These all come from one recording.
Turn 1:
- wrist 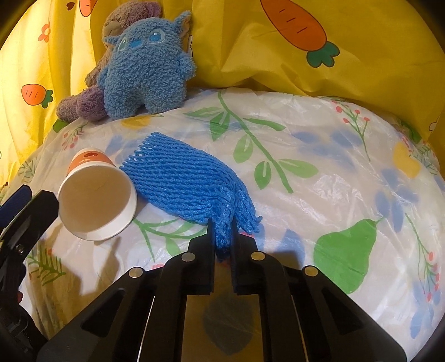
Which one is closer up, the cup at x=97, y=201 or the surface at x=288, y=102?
the cup at x=97, y=201
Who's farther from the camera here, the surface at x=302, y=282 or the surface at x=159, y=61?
the surface at x=159, y=61
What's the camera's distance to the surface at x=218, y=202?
about 0.119 m
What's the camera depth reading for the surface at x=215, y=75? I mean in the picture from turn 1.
about 0.242 m
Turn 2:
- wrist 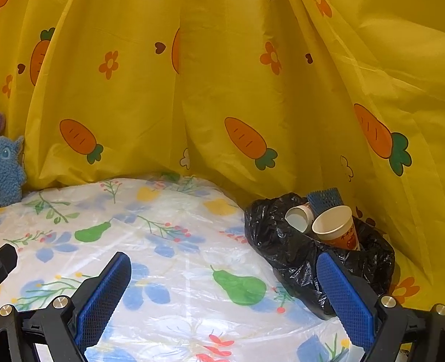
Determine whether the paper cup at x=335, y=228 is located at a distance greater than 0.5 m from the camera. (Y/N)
N
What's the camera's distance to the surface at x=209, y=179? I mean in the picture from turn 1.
about 0.126 m
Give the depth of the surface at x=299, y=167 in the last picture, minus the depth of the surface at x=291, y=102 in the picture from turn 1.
0.342 m
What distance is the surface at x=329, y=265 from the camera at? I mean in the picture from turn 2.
about 0.090 m
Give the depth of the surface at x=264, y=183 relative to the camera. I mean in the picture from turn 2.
about 0.597 m
